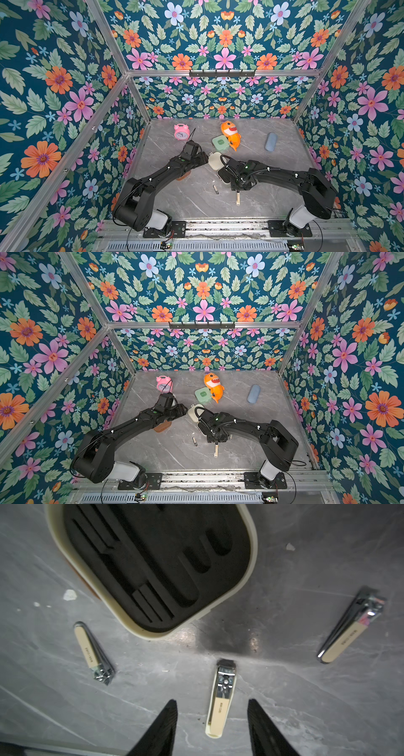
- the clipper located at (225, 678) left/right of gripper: Right.
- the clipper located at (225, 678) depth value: 4.8 inches.
